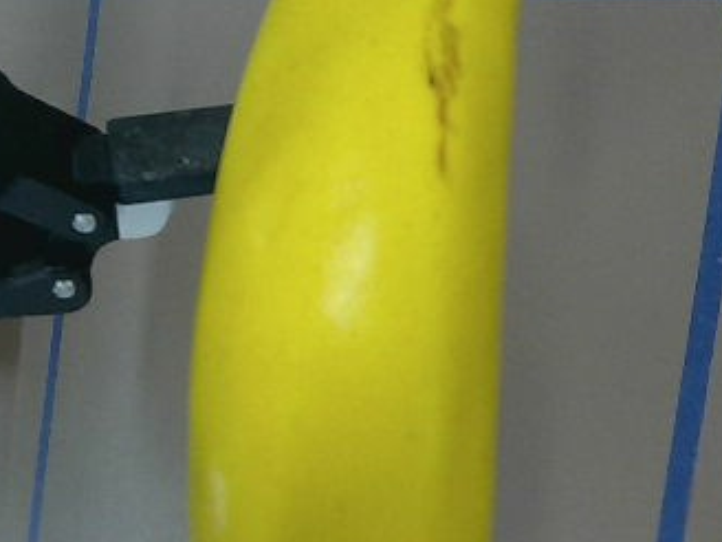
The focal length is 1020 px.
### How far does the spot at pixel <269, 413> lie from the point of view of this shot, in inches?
approximately 5.1 in

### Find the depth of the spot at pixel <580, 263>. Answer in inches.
approximately 17.2 in

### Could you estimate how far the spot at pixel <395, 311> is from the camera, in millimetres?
approximately 128 mm

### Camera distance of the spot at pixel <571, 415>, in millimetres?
approximately 443 mm

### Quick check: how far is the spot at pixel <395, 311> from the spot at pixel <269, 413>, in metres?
approximately 0.020 m

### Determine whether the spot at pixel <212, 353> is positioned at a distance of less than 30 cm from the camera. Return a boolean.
true

